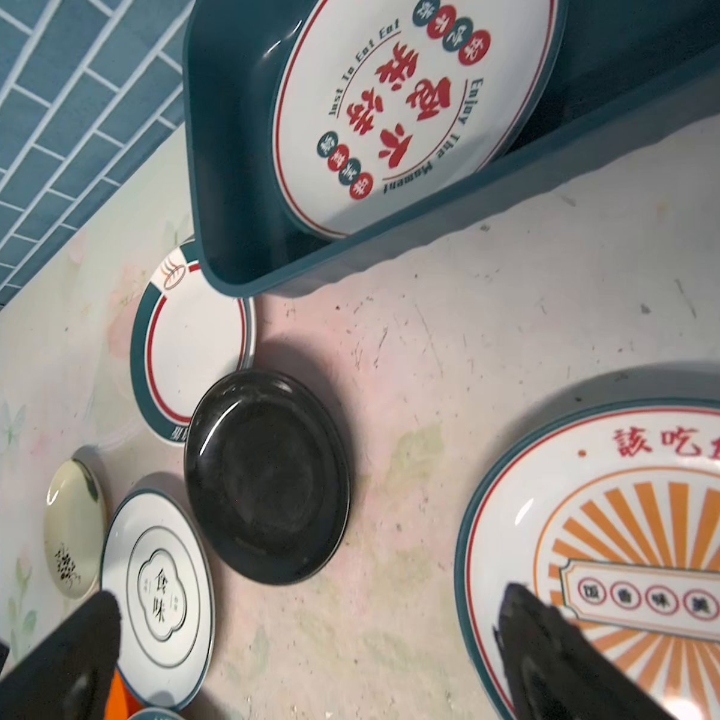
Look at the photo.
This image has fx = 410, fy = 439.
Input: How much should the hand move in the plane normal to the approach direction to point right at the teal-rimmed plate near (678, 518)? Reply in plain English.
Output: The in-plane displacement from the gripper axis to the teal-rimmed plate near (678, 518) amounts to 17.2 cm to the right and 4.8 cm down.
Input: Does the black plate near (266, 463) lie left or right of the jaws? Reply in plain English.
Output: In the photo, the black plate near (266, 463) is found to the left of the gripper.
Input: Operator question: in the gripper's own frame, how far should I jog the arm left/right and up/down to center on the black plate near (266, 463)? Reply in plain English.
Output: Aligning the claw with the black plate near (266, 463) in the gripper's own frame takes 2.5 cm to the left and 11.6 cm down.
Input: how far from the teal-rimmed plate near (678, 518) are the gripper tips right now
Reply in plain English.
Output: The teal-rimmed plate near (678, 518) is located 19.3 cm from the end effector's fingertips.
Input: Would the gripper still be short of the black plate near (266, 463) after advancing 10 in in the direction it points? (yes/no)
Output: No
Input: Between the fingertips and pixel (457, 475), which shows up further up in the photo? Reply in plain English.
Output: In the photo, pixel (457, 475) appears further up.
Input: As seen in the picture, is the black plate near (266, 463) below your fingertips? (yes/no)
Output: No.
